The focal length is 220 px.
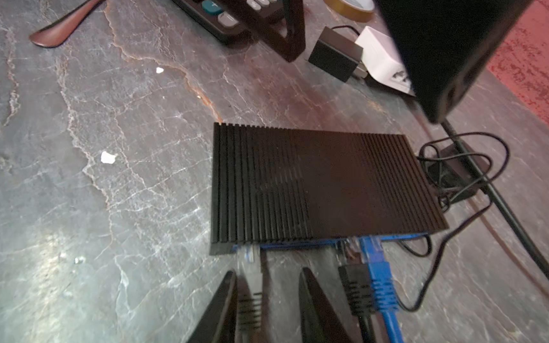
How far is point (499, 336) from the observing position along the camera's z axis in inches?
6.27

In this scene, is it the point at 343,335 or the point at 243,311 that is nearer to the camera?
the point at 343,335

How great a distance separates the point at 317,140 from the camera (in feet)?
0.479

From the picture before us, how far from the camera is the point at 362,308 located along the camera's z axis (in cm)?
12.7

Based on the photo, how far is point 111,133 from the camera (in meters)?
0.131

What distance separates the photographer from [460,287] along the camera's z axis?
16.6cm

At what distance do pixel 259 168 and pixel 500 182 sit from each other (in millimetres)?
281

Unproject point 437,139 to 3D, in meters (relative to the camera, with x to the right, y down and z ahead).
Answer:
(0.181, -0.034, 0.247)

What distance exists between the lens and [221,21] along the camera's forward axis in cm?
19.3

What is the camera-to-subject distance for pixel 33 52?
5.41 inches

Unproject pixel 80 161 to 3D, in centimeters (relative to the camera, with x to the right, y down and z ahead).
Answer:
(-11.2, -0.6, 11.9)

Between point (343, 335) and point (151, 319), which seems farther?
point (151, 319)

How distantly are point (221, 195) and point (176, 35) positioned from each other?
0.529 feet

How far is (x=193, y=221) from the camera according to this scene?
0.125 meters

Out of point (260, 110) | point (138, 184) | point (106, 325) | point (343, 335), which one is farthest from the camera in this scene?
point (260, 110)

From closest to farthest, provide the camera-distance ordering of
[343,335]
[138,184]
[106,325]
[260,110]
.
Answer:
[343,335] < [106,325] < [138,184] < [260,110]

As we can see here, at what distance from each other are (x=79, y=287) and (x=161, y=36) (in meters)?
0.184

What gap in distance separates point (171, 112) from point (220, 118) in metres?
0.035

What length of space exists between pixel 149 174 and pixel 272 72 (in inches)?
5.65

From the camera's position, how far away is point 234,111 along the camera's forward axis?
0.561 feet

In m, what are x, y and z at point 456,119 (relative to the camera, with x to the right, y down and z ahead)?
(0.230, -0.062, 0.281)
